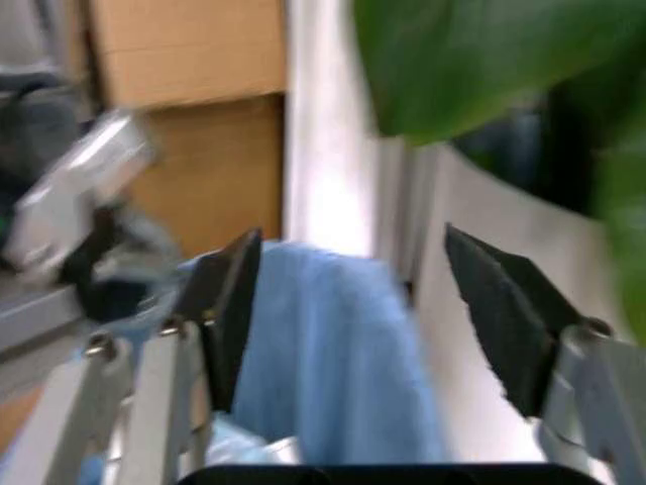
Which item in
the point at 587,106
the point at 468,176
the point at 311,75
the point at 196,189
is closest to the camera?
the point at 587,106

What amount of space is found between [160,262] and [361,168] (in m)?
0.406

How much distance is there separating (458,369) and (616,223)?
10.48 inches

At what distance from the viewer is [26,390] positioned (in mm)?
645

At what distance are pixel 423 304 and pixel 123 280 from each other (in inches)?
16.02

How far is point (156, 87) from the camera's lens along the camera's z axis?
567 millimetres

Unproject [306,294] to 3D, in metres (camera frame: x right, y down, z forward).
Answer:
(-0.014, 0.037, 0.317)

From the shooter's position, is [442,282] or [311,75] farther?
[311,75]

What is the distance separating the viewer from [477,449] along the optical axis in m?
0.464

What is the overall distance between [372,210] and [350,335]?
1.349 ft

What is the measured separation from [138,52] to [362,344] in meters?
0.535

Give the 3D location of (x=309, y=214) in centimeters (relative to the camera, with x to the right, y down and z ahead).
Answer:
(-2.4, -4.5, 70.4)

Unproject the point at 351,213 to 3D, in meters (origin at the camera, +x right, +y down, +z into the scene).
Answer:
(0.064, -0.045, 0.671)

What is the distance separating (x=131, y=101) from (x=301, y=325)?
0.441m

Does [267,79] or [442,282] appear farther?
[267,79]

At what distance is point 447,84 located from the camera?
17.9 centimetres

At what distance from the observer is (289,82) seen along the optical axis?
686 millimetres

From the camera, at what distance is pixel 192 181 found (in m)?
0.714

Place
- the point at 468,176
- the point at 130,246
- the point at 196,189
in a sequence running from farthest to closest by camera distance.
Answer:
the point at 196,189 > the point at 468,176 > the point at 130,246

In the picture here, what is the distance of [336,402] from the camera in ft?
1.038

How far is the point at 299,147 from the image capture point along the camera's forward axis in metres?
0.660

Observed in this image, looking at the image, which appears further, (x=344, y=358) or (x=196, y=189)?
(x=196, y=189)

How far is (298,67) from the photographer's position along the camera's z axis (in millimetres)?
609
